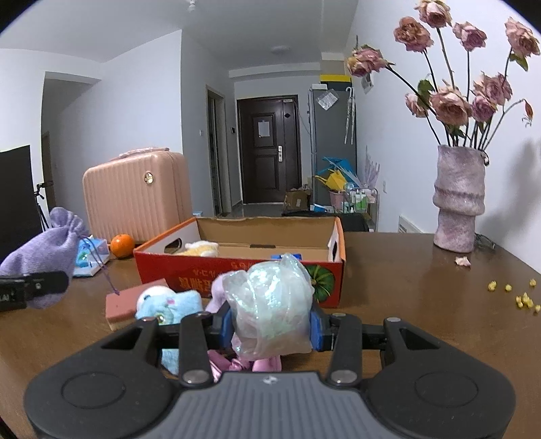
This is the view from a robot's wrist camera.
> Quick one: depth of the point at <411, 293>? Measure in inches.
13.3
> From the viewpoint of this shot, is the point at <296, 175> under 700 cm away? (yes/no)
Yes
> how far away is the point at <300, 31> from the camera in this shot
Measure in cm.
236.8
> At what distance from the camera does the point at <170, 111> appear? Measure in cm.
243.0
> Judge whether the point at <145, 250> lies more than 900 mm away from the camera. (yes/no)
No
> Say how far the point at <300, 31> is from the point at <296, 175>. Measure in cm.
271.2
